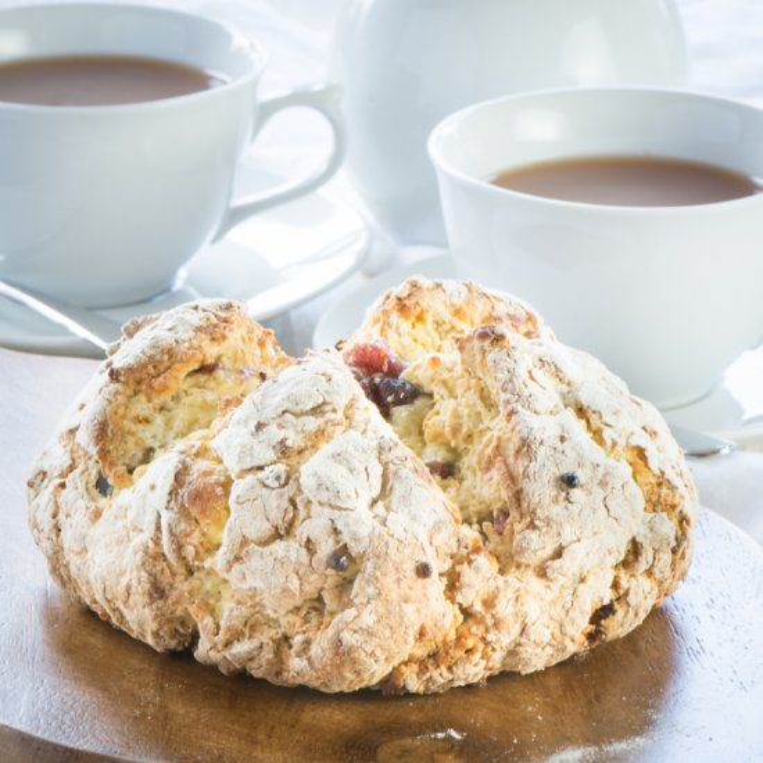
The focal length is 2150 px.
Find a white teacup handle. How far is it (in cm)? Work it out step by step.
Location: (314, 181)
Endpoints: (215, 240), (337, 85)
Size in pixels = √((337 − 215)² + (240 − 85)²) = 197 px
True size ≈ 6.0 cm
Depth = focal length × true size / size in pixels = 2150 × 6.0 / 197 = 65.5 cm
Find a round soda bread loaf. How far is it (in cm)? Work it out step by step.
Location: (362, 495)
Endpoints: (29, 484), (695, 507)
Size in pixels = √((695 − 29)² + (507 − 484)²) = 666 px
True size ≈ 12.9 cm
Depth = focal length × true size / size in pixels = 2150 × 12.9 / 666 = 41.6 cm
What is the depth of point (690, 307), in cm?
55.2
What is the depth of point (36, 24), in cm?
65.7
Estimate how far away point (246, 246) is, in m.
0.67
